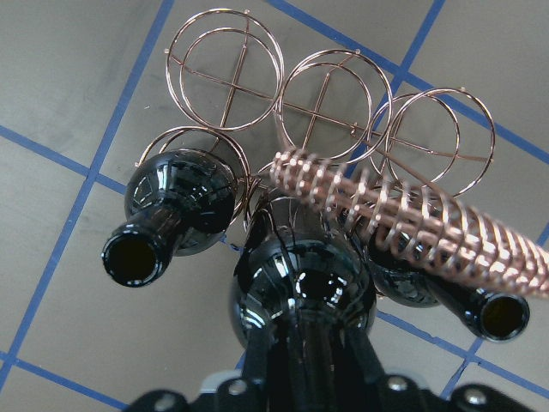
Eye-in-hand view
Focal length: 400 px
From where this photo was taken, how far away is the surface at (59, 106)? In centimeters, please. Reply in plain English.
In this image, the depth of the surface at (59, 106) is roughly 40.0 cm.
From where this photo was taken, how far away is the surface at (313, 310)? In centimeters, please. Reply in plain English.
In this image, the depth of the surface at (313, 310) is roughly 15.9 cm.
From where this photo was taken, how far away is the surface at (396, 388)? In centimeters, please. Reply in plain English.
In this image, the depth of the surface at (396, 388) is roughly 11.0 cm.
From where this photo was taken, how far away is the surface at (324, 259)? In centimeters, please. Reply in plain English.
In this image, the depth of the surface at (324, 259) is roughly 17.8 cm.
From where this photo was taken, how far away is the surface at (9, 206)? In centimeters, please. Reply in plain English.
In this image, the depth of the surface at (9, 206) is roughly 41.7 cm.
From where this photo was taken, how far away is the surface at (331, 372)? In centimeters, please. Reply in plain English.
In this image, the depth of the surface at (331, 372) is roughly 12.7 cm.
